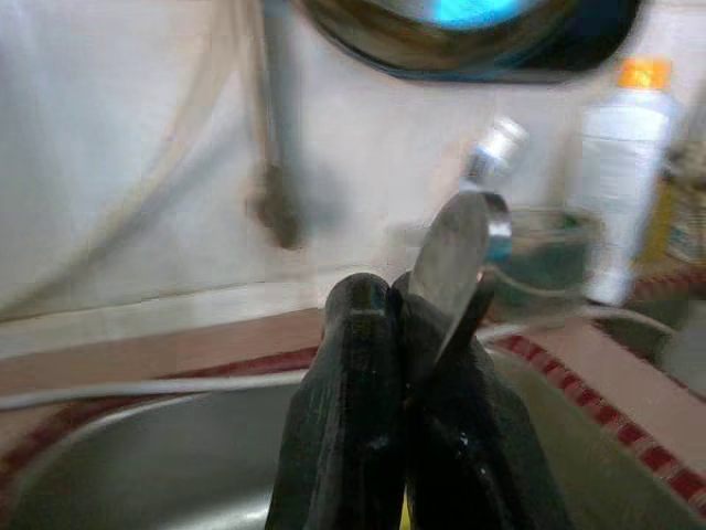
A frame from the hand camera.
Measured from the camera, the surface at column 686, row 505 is 268mm away.
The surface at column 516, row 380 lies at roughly 394mm from the camera.
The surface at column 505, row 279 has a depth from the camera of 398mm.
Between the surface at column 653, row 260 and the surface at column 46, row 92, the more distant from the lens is the surface at column 653, row 260.
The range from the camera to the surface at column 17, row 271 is 355mm.
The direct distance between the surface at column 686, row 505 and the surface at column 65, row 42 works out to 507mm.
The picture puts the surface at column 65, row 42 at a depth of 309mm.
